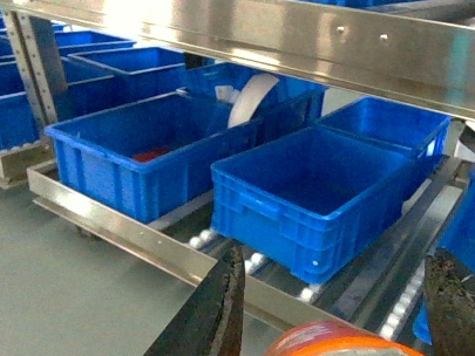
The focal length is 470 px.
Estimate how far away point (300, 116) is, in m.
1.629
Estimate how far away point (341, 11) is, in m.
0.575
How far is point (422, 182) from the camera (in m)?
1.388
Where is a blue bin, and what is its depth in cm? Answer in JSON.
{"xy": [160, 186], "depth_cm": 107.6}
